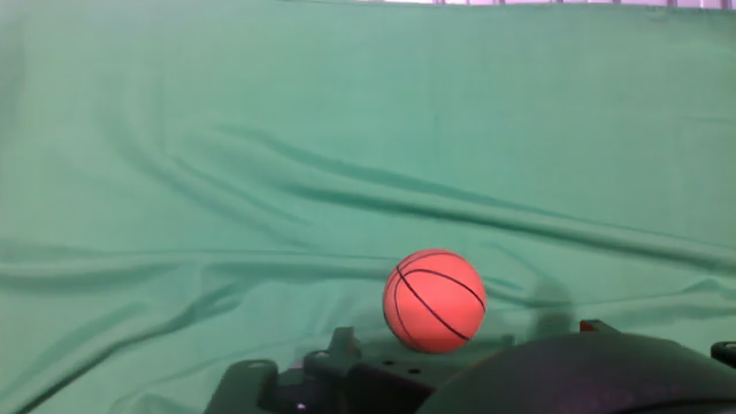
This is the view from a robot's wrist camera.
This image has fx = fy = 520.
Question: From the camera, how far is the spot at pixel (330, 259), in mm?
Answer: 336 millimeters

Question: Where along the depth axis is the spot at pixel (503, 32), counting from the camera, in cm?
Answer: 37.6 centimeters

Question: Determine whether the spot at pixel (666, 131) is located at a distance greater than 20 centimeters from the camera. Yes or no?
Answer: yes

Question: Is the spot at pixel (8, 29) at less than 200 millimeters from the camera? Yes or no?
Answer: no

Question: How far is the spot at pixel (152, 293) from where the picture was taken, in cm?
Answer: 31.7 centimeters

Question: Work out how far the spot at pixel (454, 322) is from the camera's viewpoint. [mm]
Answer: 287 millimeters

